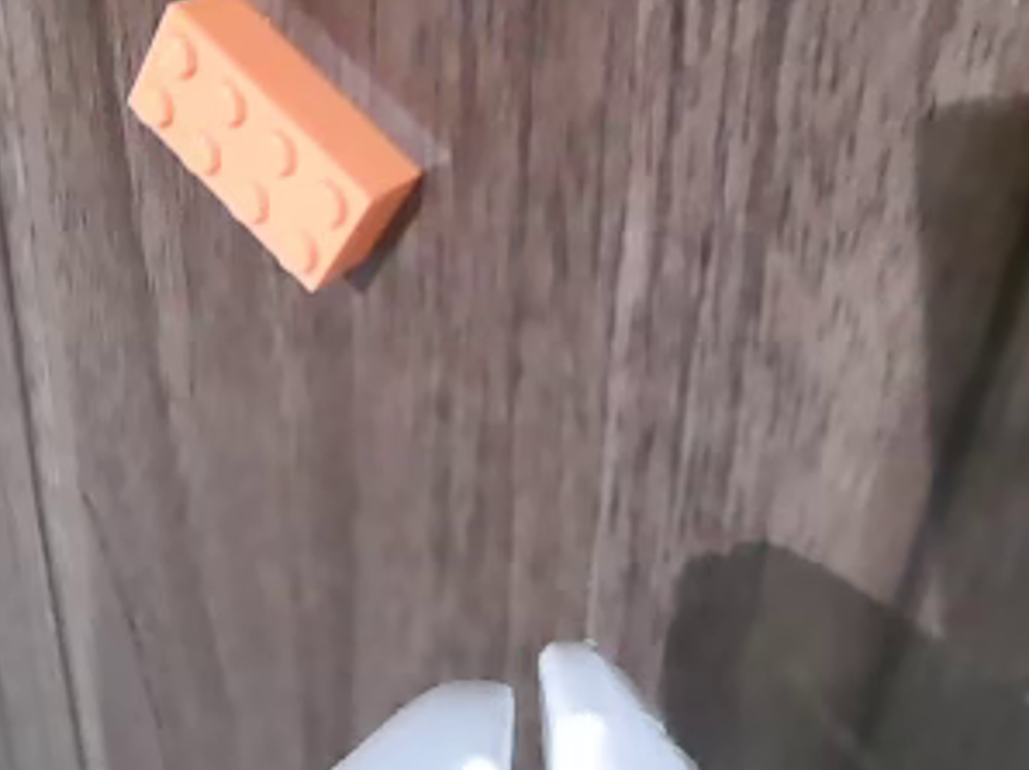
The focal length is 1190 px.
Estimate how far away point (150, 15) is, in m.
0.160
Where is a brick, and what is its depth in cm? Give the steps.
Location: (277, 139)
Opposite edges: (211, 189), (326, 74)
Size in pixels = √((326 − 211)² + (189 − 74)²) = 163 px
Physical size ≈ 2.0 cm
Depth = focal length × physical size / size in pixels = 1190 × 2.0 / 163 = 14.6 cm
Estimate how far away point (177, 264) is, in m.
0.174
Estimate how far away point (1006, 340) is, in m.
0.107
